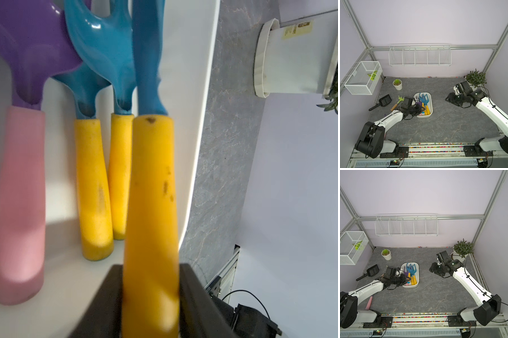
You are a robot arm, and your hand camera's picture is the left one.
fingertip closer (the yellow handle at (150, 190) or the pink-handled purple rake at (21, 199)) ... The yellow handle
